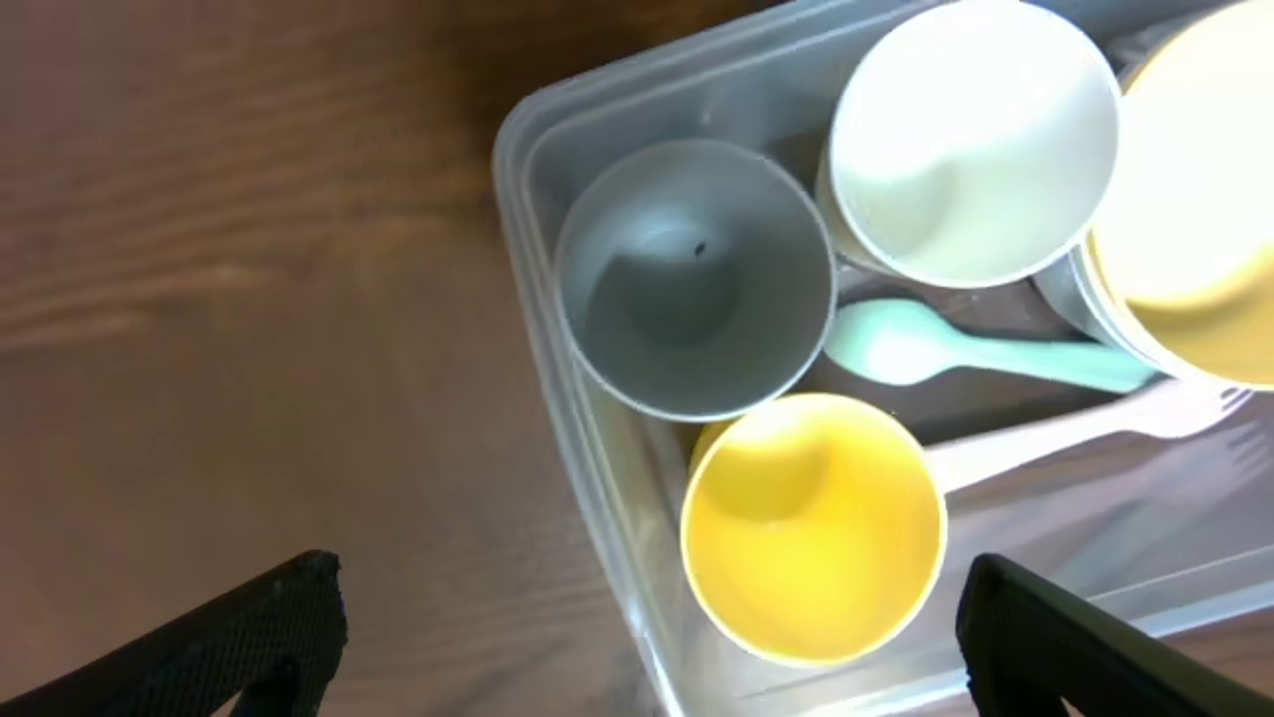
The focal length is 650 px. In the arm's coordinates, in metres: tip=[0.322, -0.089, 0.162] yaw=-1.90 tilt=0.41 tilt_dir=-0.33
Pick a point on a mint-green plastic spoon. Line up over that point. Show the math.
Mint-green plastic spoon: at (896, 345)
Going straight down, the gripper lands at: (641, 422)
Gap right in the image ≈ 0.100 m
Gap up in the image ≈ 0.032 m
Image right, in the arm's axes = (cos(yaw), sin(yaw)) = (cos(-1.90), sin(-1.90)) = (-0.323, -0.946)
Image up, in the arm's axes = (-sin(yaw), cos(yaw)) = (0.946, -0.323)
Move = gap right × image right + gap up × image up = 0.100 × (-0.323, -0.946) + 0.032 × (0.946, -0.323) = (-0.002, -0.105) m
New position = tip + move = (0.322, -0.089) + (-0.002, -0.105) = (0.320, -0.194) m
Length of the move = √((-0.002)² + (-0.105)²) = 0.105 m
Lined up before the move (within 0.02 m)? 0.105 ≥ 0.02, so no
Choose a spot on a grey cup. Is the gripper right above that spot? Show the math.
Grey cup: at (697, 265)
Going straight down, the gripper lands at: (641, 422)
Gap right in the image ≈ 0.020 m
Gap up in the image ≈ 0.060 m
Image right, in the arm's axes = (cos(yaw), sin(yaw)) = (cos(-1.90), sin(-1.90)) = (-0.323, -0.946)
Image up, in the arm's axes = (-sin(yaw), cos(yaw)) = (0.946, -0.323)
Move = gap right × image right + gap up × image up = 0.020 × (-0.323, -0.946) + 0.060 × (0.946, -0.323) = (0.050, -0.038) m
New position = tip + move = (0.322, -0.089) + (0.050, -0.038) = (0.372, -0.127) m
Length of the move = √(0.050² + (-0.038)²) = 0.063 m
Lined up (within 0.02 m)? 0.063 ≥ 0.02, so no
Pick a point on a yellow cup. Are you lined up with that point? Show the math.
Yellow cup: at (817, 508)
Going straight down, the gripper lands at: (641, 422)
Gap right in the image ≈ 0.058 m
Gap up in the image ≈ -0.020 m
Image right, in the arm's axes = (cos(yaw), sin(yaw)) = (cos(-1.90), sin(-1.90)) = (-0.323, -0.946)
Image up, in the arm's axes = (-sin(yaw), cos(yaw)) = (0.946, -0.323)
Move = gap right × image right + gap up × image up = 0.058 × (-0.323, -0.946) + (-0.020) × (0.946, -0.323) = (-0.038, -0.048) m
New position = tip + move = (0.322, -0.089) + (-0.038, -0.048) = (0.284, -0.137) m
Length of the move = √((-0.038)² + (-0.048)²) = 0.061 m
Lined up (within 0.02 m)? 0.061 ≥ 0.02, so no
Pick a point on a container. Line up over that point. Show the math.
Container: at (1129, 516)
Going straight down, the gripper lands at: (641, 422)
Gap right in the image ≈ 0.206 m
Gap up in the image ≈ -0.039 m
Image right, in the arm's axes = (cos(yaw), sin(yaw)) = (cos(-1.90), sin(-1.90)) = (-0.323, -0.946)
Image up, in the arm's axes = (-sin(yaw), cos(yaw)) = (0.946, -0.323)
Move = gap right × image right + gap up × image up = 0.206 × (-0.323, -0.946) + (-0.039) × (0.946, -0.323) = (-0.103, -0.182) m
New position = tip + move = (0.322, -0.089) + (-0.103, -0.182) = (0.219, -0.271) m
Length of the move = √((-0.103)² + (-0.182)²) = 0.209 m
Lined up before the move (within 0.02 m)? 0.209 ≥ 0.02, so no
